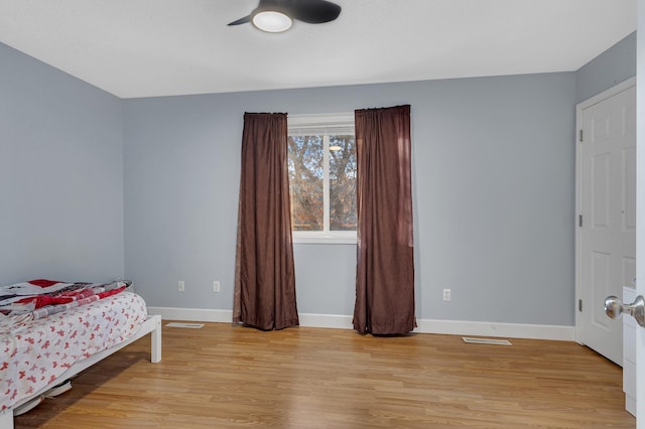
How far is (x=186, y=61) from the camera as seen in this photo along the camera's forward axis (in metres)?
2.75

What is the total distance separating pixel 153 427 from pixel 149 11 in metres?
2.60

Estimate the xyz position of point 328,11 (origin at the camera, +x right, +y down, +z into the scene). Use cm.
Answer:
(3, -122, 184)

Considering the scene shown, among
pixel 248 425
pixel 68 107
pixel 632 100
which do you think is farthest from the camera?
pixel 68 107

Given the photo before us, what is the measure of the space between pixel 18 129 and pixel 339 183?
283 cm

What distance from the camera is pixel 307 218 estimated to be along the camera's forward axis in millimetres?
3422

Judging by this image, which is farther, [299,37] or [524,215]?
[524,215]

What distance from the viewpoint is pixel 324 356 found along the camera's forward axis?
258 centimetres

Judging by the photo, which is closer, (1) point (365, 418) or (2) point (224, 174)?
(1) point (365, 418)

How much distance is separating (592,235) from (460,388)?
1.85m

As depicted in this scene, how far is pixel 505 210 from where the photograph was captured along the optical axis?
300 cm

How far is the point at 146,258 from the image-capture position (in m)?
3.55

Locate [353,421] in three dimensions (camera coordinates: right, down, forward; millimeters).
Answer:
(179, 1204, 1780)

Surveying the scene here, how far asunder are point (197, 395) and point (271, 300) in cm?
123

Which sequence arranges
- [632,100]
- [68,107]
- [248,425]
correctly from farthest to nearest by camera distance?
[68,107] > [632,100] > [248,425]

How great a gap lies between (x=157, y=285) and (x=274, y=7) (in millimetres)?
3132

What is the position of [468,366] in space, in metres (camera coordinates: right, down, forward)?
(1.15, 1.20, 2.42)

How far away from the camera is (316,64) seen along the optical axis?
279 centimetres

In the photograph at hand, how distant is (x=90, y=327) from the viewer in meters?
1.90

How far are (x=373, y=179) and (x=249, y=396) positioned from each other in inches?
83.8

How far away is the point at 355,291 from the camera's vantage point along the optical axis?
321 centimetres

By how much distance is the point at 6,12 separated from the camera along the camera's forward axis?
2.05 metres
